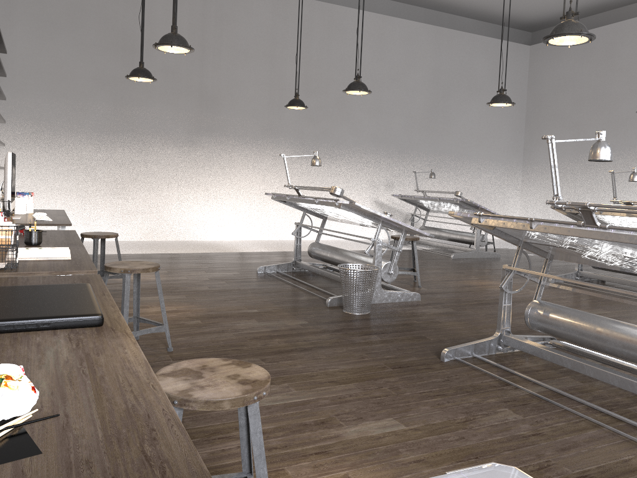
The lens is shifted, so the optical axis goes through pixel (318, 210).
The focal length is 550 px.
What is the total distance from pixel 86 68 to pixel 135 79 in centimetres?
323

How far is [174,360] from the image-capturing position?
3.15m

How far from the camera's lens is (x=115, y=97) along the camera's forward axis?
8.56 meters

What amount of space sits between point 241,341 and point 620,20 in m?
11.0

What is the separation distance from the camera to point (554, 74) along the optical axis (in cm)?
1178

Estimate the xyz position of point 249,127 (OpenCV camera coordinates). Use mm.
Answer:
(-1204, -1428, 9561)

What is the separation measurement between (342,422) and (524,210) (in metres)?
11.0

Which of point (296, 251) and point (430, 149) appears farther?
point (430, 149)

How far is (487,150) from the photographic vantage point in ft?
39.4

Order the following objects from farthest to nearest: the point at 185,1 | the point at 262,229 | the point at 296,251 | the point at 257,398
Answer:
the point at 262,229, the point at 185,1, the point at 296,251, the point at 257,398

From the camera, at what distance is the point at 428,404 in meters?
2.68

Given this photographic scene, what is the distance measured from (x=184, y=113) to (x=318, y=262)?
3.63 metres

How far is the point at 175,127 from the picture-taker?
9003mm

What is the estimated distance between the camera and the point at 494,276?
271 inches

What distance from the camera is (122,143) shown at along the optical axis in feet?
28.4

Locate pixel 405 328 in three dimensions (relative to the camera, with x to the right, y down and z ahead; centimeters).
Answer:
(65, 88, 411)

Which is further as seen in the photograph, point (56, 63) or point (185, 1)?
point (185, 1)

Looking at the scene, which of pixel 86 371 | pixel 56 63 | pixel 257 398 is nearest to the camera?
pixel 86 371

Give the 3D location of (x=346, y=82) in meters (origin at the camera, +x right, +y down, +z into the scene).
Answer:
(0.52, -2.40, 10.35)

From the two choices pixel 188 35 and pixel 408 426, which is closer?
pixel 408 426

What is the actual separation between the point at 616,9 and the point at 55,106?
35.2 ft

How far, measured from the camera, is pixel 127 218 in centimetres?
875

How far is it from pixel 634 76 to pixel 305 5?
20.4 feet
